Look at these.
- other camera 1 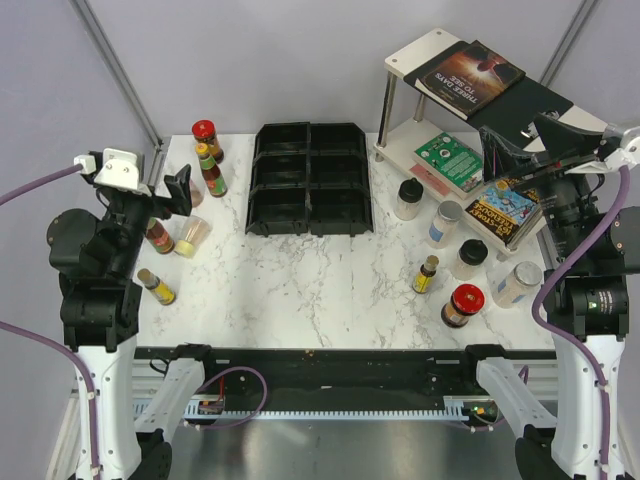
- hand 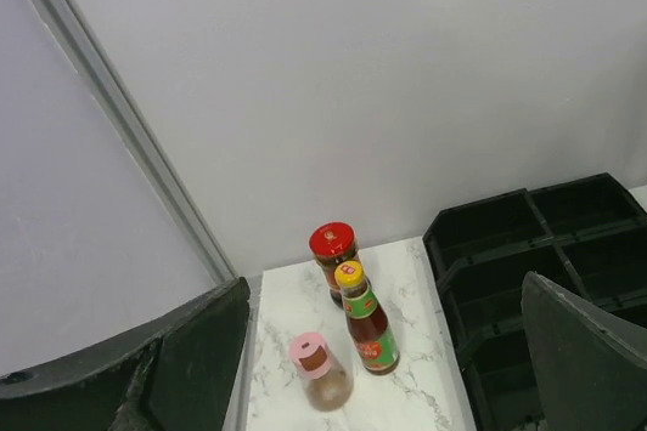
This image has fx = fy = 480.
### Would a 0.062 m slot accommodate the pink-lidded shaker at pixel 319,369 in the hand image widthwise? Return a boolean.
True

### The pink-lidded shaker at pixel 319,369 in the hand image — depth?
0.580 m

